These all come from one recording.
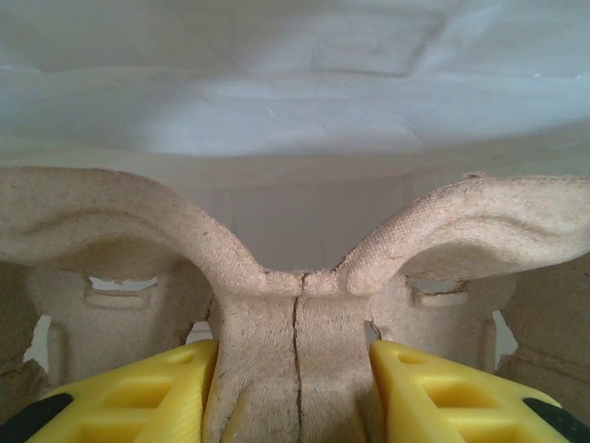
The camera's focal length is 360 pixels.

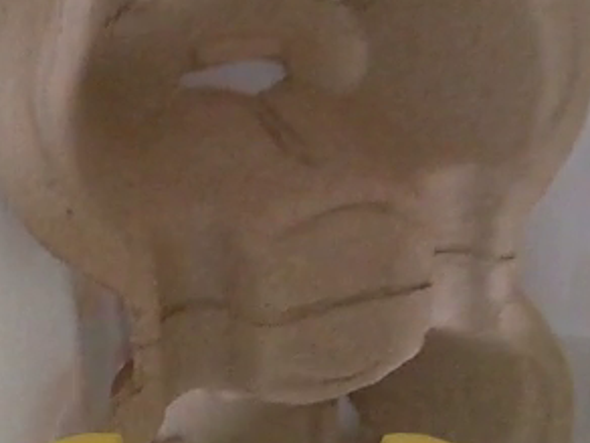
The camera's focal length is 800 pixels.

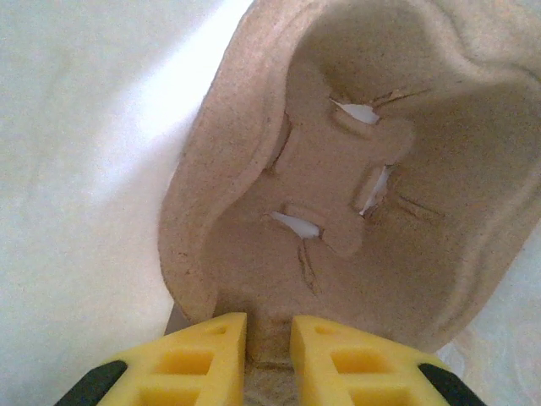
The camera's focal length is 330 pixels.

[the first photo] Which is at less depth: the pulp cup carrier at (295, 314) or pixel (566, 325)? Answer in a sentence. I'd say the pulp cup carrier at (295, 314).
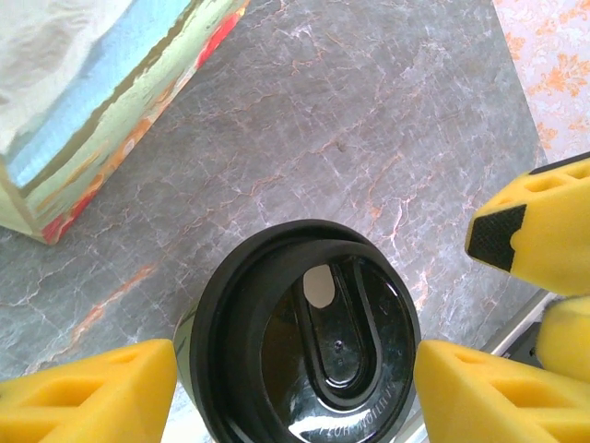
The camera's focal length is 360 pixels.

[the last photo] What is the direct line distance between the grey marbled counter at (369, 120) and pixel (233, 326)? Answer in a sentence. It comes to 0.262 metres.
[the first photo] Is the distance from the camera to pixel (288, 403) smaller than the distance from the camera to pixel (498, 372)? Yes
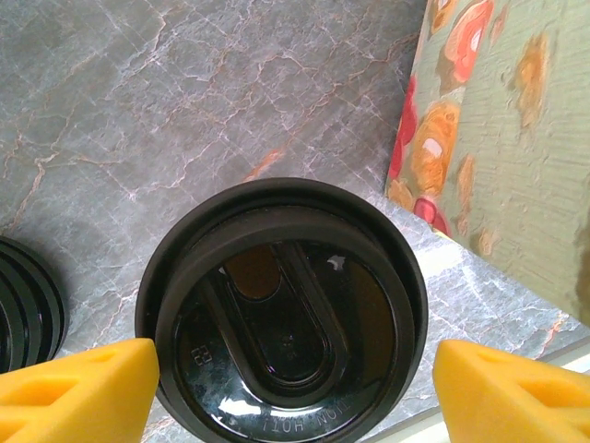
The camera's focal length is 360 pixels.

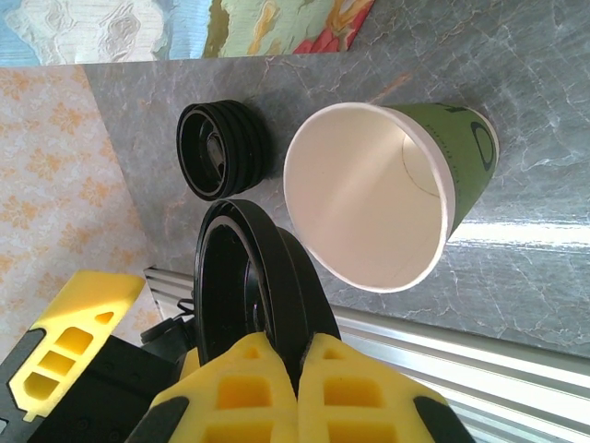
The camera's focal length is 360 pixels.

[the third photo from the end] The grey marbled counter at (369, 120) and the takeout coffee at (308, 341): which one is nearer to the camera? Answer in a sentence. The takeout coffee is closest.
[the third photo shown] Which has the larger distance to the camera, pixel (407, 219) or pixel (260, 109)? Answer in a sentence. My answer is pixel (407, 219).
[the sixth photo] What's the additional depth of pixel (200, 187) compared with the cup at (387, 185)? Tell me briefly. By about 0.115 metres.
